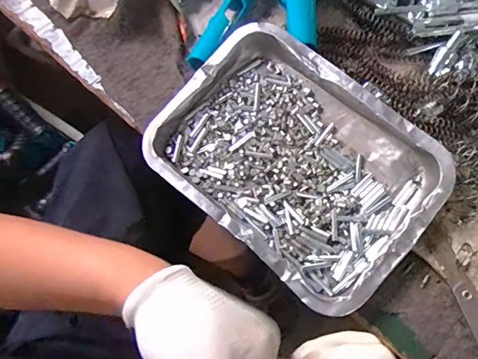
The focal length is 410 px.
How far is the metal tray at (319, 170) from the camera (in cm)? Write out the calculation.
Endpoints: (197, 70), (405, 257)
Physical span ≈ 26.2 cm
Apparent span = √((405 - 197)² + (257 - 70)²) = 280 px
Depth = focal length × physical span / apparent span = 410 × 26.2 / 280 = 38.4 cm
